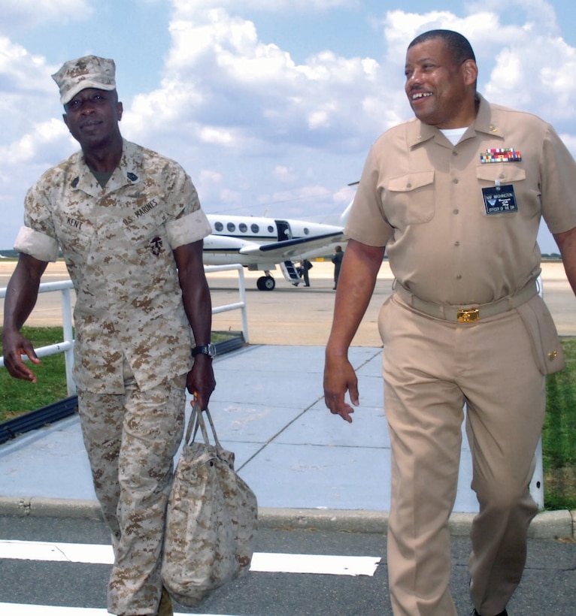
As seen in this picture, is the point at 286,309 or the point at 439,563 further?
the point at 286,309

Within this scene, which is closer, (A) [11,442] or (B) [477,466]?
(B) [477,466]

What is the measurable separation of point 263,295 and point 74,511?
76.8ft

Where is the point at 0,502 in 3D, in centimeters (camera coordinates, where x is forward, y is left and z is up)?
(521, 171, -116)

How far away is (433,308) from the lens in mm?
3146

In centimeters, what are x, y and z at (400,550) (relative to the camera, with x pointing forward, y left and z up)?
(307, -39, -85)

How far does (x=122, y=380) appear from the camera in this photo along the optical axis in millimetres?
3318

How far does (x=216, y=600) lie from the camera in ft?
12.9

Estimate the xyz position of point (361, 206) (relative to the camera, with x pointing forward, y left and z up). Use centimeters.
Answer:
(330, -28, 38)

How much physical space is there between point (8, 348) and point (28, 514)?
206 cm

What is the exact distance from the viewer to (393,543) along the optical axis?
3100 millimetres

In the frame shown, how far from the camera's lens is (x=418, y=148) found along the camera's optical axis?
316cm

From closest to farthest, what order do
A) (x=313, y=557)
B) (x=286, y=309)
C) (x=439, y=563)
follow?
(x=439, y=563), (x=313, y=557), (x=286, y=309)

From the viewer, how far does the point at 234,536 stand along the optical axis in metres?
3.27

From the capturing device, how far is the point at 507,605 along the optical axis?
3.83m

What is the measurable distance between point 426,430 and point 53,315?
1776cm

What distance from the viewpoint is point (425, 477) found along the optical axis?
10.0 feet

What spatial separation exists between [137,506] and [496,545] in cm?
134

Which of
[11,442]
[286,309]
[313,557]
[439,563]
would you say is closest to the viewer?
[439,563]

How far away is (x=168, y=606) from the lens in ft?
11.0

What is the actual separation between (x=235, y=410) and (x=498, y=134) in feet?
16.8

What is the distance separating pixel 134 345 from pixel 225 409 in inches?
182
